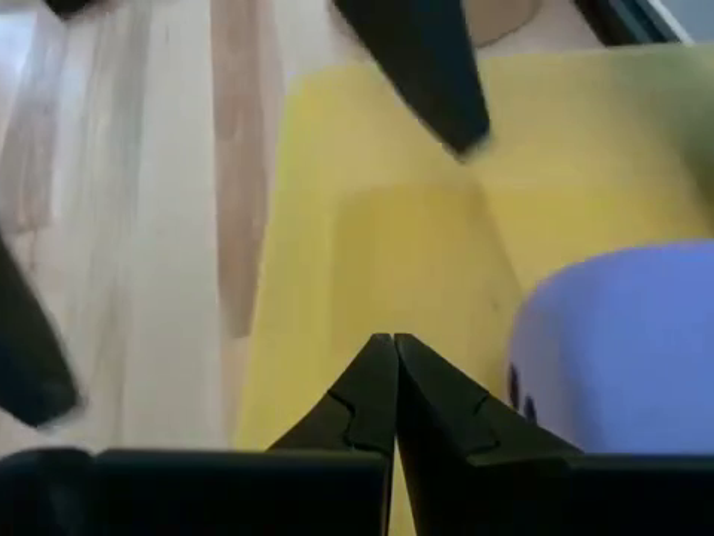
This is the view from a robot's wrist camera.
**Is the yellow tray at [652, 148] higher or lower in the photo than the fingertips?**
Higher.

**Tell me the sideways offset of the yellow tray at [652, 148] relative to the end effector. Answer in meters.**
0.134 m to the right.

